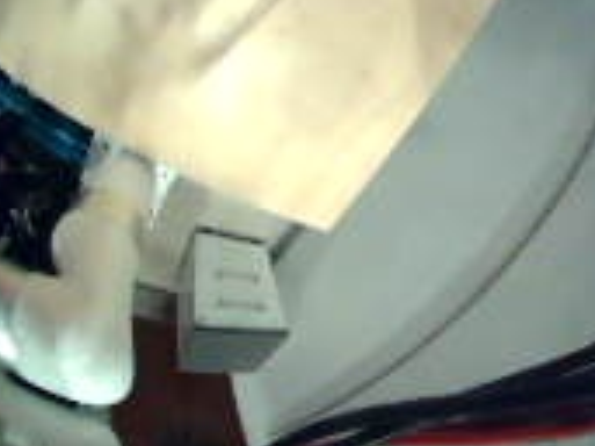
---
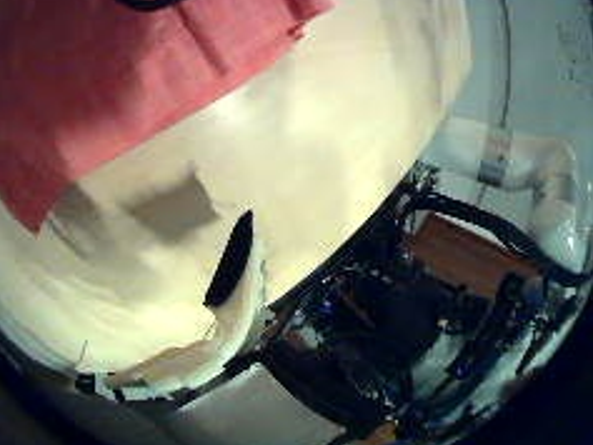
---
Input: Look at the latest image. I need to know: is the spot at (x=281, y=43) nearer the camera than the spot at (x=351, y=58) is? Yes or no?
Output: yes
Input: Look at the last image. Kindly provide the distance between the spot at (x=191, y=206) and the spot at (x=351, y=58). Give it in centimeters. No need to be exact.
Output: 12
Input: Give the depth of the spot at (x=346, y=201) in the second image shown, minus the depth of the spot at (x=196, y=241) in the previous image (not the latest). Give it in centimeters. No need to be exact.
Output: -113
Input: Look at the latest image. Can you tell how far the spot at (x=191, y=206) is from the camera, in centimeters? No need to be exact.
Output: 8
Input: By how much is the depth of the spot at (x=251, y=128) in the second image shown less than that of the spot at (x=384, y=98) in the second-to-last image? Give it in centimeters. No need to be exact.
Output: 27
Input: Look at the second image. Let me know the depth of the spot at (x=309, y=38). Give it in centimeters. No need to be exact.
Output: 6
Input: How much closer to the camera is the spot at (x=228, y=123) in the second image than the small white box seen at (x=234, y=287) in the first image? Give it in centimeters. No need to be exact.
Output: 112
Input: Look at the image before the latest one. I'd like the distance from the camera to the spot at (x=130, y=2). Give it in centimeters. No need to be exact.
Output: 19
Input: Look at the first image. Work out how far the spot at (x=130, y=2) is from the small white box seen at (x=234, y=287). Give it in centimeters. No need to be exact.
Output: 112
